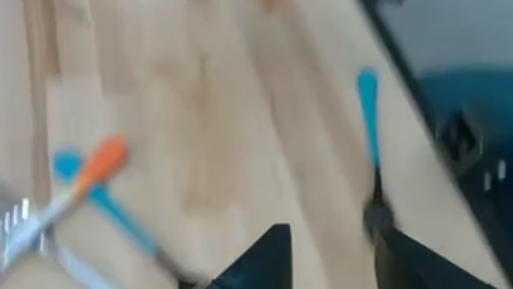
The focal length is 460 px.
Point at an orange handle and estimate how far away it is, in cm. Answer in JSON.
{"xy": [108, 160], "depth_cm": 34.3}
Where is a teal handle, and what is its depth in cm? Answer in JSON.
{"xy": [67, 159], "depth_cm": 34.3}
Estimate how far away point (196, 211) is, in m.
0.34
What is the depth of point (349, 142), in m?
0.40
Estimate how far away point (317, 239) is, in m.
0.35
